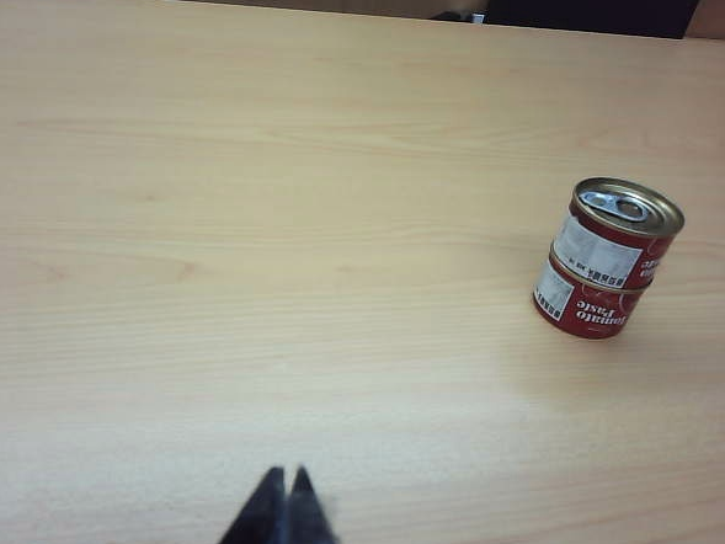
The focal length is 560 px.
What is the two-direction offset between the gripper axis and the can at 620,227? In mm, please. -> 146 millimetres to the right and 40 millimetres down.
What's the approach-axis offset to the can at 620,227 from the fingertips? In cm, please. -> 19.1 centimetres.
